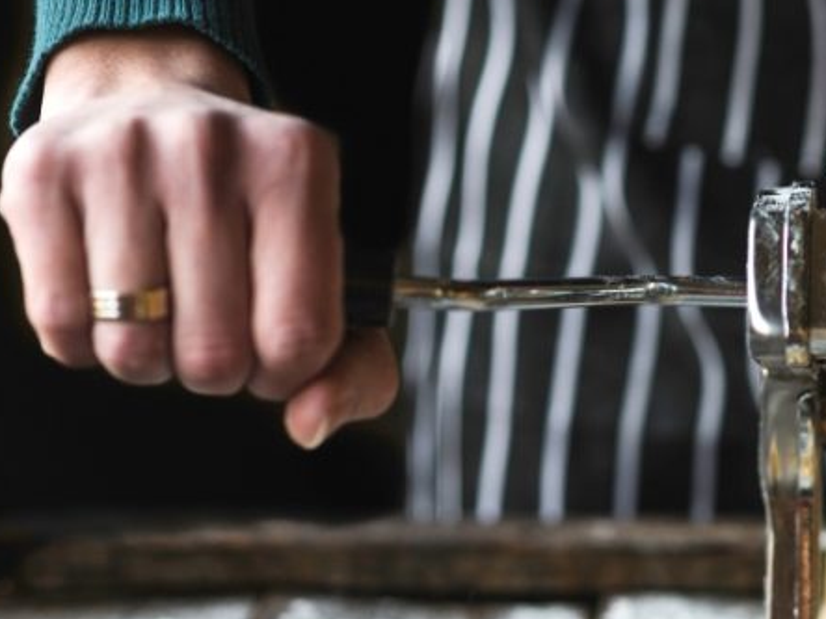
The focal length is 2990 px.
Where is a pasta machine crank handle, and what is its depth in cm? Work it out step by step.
Position in the image: (531, 296)
Endpoints: (345, 296), (745, 292)
Span in the image = sqrt((745 - 345)^2 + (296 - 292)^2) = 400 px
Physical span ≈ 11.4 cm
Depth = focal length * physical span / span in the image = 2990 * 11.4 / 400 = 85.2 cm
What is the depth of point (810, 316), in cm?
81.0
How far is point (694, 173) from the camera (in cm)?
112.2
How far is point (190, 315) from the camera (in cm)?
79.2
